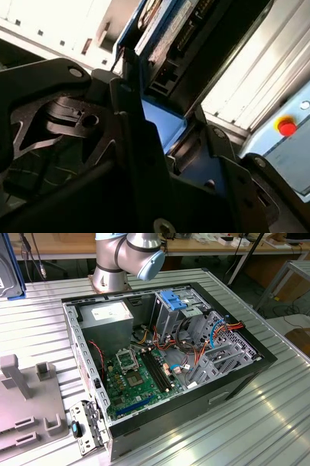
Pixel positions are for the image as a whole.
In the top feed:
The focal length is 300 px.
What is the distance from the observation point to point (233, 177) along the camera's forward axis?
9.8 centimetres

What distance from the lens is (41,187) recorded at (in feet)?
5.689

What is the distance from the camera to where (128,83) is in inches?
4.64

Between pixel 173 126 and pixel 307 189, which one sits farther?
pixel 307 189

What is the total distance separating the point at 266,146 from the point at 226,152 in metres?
0.516

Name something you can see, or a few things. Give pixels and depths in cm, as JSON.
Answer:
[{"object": "disk", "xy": [199, 3], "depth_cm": 12.0}]

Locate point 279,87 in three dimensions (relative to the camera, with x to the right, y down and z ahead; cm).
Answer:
(22.9, -5.4, 57.2)

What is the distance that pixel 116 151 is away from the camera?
0.089 m

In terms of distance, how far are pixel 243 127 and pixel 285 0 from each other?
248mm

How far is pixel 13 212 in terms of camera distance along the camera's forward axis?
0.061 metres

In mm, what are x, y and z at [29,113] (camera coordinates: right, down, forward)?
(-37, -1, 88)

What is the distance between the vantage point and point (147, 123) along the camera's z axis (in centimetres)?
9.8

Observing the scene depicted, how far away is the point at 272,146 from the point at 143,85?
1.709 ft

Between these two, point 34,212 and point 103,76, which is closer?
point 34,212

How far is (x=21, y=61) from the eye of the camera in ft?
4.511

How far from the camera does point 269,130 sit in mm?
579

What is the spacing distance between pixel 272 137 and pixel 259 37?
193mm
